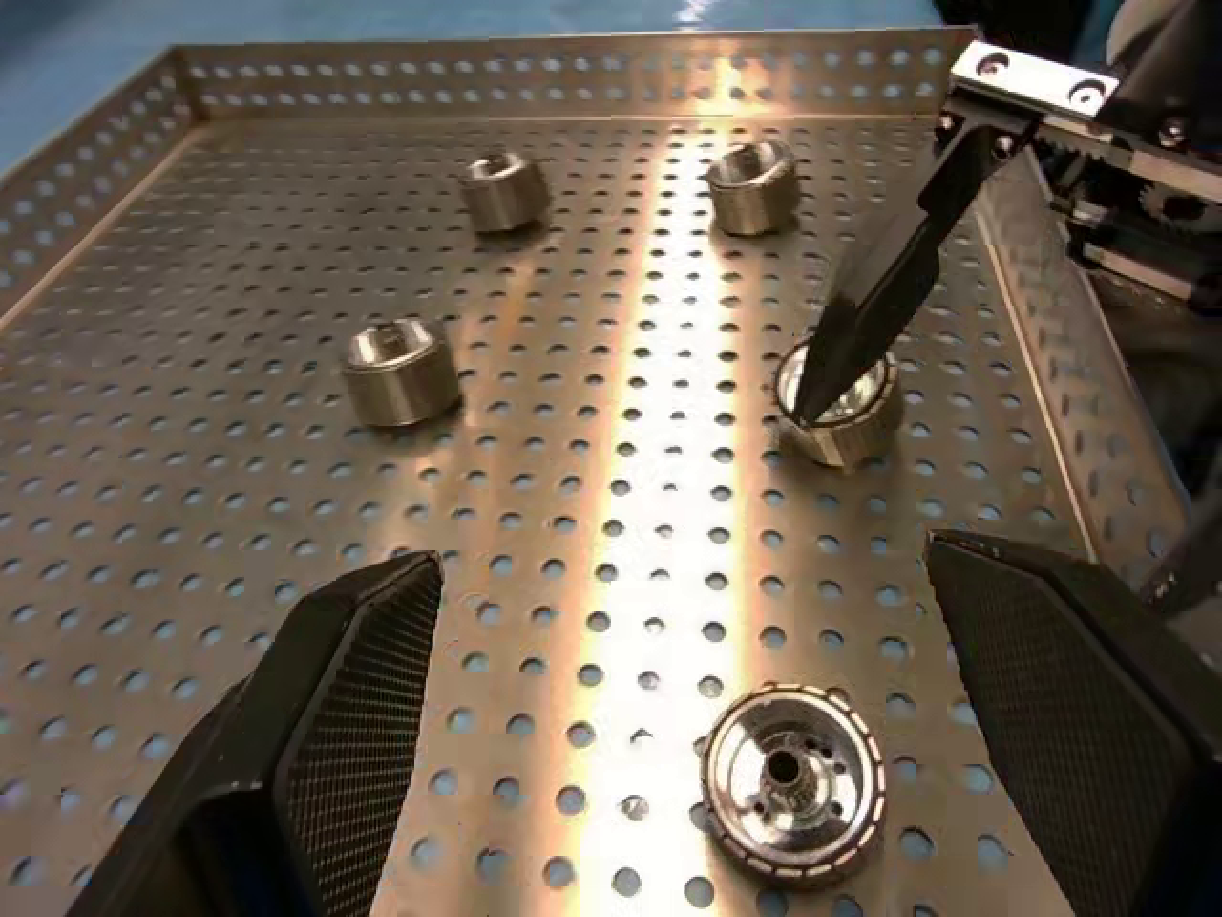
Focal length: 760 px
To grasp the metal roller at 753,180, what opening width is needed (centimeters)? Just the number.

3.5

